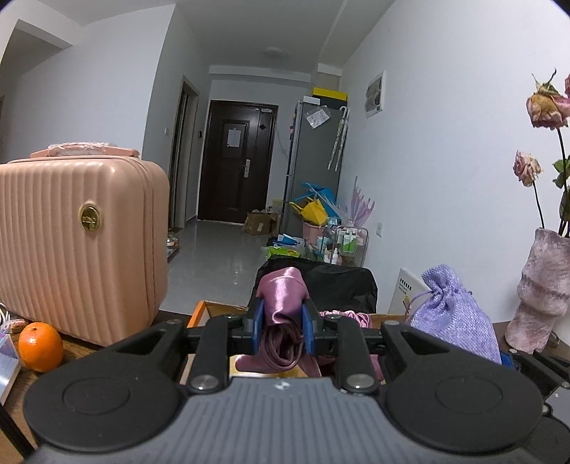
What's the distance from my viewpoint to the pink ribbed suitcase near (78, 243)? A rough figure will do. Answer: 9 inches
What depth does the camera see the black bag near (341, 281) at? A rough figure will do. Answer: 41 inches
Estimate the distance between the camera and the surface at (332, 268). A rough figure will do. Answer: 42 inches
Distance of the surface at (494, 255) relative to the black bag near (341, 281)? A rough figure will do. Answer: 24 inches
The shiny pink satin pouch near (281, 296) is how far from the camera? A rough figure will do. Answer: 6 inches
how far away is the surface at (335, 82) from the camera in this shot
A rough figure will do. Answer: 120 inches
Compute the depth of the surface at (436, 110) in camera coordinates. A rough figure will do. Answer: 41 inches
